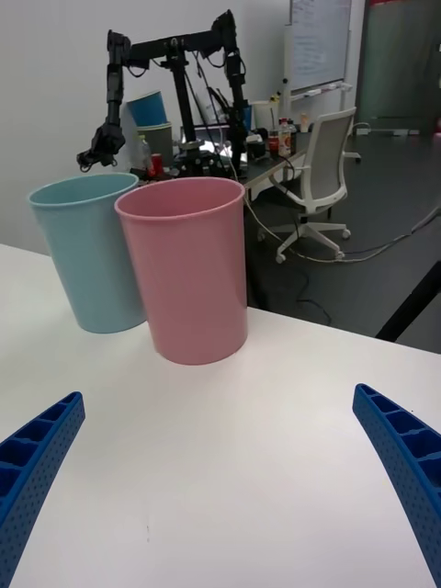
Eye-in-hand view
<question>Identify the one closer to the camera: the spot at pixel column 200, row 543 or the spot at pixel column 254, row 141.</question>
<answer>the spot at pixel column 200, row 543</answer>
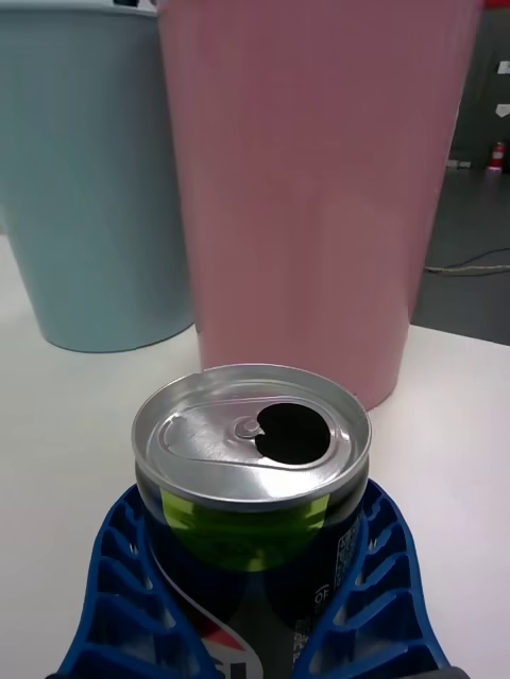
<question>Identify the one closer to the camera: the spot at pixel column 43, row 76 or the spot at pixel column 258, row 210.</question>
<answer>the spot at pixel column 258, row 210</answer>
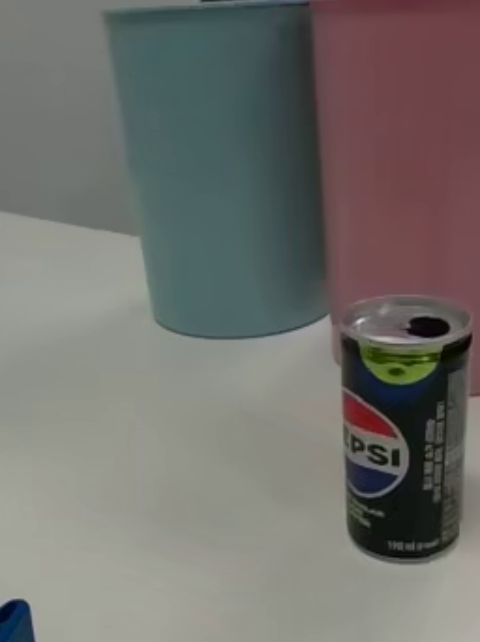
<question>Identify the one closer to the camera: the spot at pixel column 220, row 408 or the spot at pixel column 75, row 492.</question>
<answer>the spot at pixel column 75, row 492</answer>
